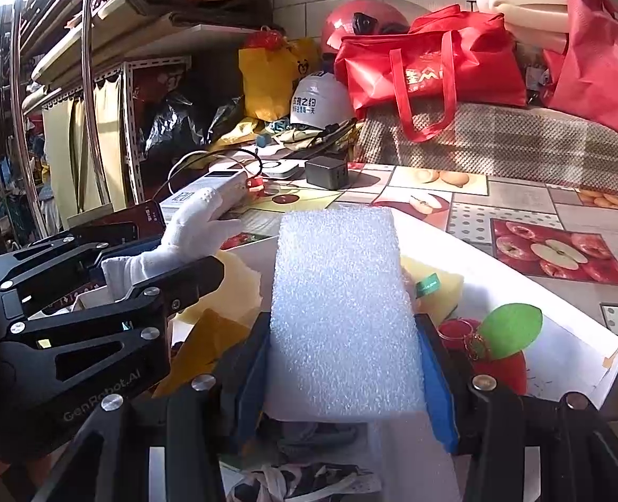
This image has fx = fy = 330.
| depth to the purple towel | No purple towel in view. |
| est. distance the spot at pixel (359,354) to the spot at pixel (102,366) | 8.6 centimetres. |
| white rectangular foam block pixel | (343,312) |
| closest between the spot at pixel (492,46) and the spot at pixel (422,13) | The spot at pixel (492,46). |
